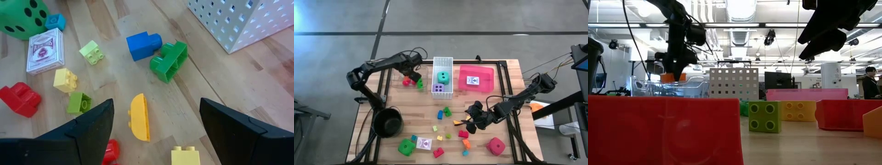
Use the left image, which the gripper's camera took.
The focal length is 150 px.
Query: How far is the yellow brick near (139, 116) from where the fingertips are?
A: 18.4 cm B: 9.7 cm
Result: B
